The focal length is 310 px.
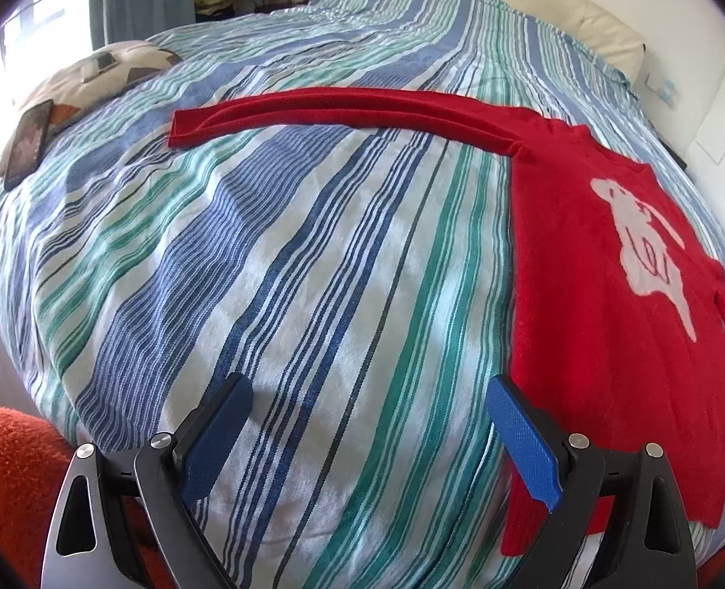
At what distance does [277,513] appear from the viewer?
0.314 ft

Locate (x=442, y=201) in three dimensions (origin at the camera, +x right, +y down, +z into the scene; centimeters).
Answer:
(5.0, -5.8, 18.1)

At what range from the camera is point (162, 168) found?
184 millimetres

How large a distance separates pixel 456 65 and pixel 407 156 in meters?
0.40

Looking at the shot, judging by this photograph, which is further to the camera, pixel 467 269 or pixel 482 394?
pixel 467 269

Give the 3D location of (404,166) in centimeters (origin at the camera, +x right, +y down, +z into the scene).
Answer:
(2.8, -8.8, 19.6)

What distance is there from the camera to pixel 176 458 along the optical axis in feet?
0.20

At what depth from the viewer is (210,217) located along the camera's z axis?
15.6 cm

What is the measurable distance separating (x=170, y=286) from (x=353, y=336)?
94mm

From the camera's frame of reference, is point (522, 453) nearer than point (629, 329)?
Yes

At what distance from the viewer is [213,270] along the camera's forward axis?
0.14 metres

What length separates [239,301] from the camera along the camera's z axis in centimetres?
13.0

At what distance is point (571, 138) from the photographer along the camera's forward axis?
0.938 ft

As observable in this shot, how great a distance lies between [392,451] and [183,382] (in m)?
0.09

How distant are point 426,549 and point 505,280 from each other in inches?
5.43

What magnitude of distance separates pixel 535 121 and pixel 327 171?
296 millimetres

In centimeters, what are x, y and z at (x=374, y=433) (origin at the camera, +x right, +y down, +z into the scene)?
(0.5, 5.5, 11.1)

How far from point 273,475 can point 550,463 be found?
9.8 centimetres

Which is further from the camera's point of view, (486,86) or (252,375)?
(486,86)

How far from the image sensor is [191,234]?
149 mm

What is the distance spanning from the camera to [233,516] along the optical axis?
9.4cm

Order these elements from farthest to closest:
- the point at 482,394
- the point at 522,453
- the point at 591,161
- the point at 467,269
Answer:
the point at 591,161, the point at 467,269, the point at 482,394, the point at 522,453

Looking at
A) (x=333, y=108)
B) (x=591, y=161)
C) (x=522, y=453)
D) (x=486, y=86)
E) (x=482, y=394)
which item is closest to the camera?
(x=522, y=453)
